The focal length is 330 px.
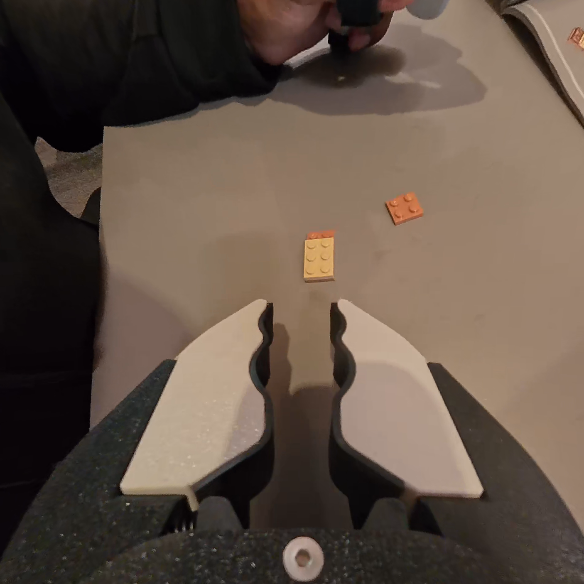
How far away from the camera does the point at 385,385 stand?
0.084 metres

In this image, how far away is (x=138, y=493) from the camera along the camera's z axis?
5.9cm

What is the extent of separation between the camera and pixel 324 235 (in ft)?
0.638

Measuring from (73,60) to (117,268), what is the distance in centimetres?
16.1

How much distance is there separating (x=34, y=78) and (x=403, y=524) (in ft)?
1.222

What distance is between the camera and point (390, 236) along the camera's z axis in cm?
18.7

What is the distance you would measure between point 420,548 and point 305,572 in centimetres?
1.8

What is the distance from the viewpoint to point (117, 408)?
0.254ft

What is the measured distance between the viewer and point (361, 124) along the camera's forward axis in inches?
9.13

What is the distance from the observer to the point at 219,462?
0.211ft

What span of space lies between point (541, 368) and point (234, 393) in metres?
0.134

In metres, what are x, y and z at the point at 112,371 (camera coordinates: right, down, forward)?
(-0.104, 0.048, 0.194)

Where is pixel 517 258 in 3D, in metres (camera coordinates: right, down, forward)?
(0.110, -0.015, 0.162)

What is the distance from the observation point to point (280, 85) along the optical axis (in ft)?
0.892

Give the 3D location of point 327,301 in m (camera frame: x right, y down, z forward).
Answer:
(0.020, 0.006, 0.179)

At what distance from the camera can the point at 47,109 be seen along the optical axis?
0.301m

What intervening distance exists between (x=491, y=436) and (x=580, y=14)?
270 mm

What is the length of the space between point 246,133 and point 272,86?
0.043 meters
